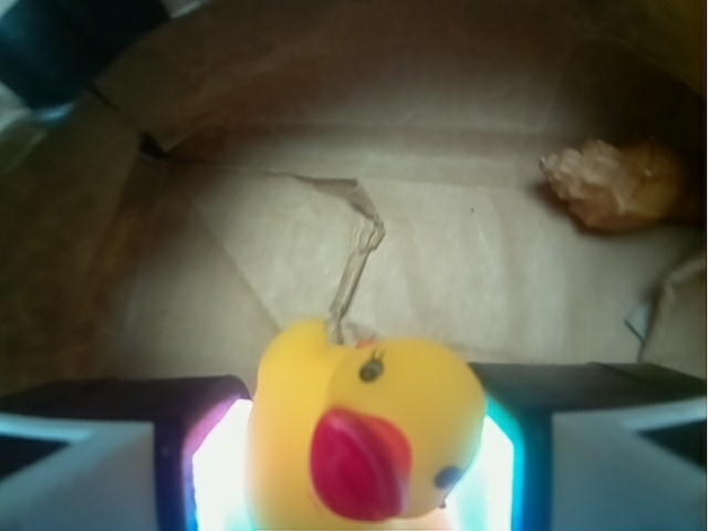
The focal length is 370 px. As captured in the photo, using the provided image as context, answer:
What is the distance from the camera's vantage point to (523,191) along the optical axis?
0.130 m

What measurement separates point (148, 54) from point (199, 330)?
0.094 m

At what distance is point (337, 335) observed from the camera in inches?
5.18

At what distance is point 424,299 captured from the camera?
0.130 meters

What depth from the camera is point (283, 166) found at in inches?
5.81

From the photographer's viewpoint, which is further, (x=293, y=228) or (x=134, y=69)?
(x=293, y=228)

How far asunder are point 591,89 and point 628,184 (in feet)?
0.111

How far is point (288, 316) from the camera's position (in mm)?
136

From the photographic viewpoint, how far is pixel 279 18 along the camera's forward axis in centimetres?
10.3

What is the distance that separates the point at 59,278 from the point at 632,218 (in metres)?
0.188

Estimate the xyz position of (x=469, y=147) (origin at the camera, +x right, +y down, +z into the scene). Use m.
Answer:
(0.050, -0.046, 0.134)

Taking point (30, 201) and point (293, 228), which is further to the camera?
point (293, 228)

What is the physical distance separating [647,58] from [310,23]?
98 millimetres

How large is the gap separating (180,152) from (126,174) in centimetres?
2.6

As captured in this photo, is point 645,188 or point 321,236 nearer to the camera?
point 645,188

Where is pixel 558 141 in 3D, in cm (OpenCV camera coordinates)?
(7.8, -4.6, 12.4)

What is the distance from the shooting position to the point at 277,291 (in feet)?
0.453

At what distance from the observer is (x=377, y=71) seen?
0.123 metres

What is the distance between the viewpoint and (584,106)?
115 mm

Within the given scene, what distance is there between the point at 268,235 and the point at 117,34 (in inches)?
3.28

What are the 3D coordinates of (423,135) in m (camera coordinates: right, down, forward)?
(0.033, -0.051, 0.137)
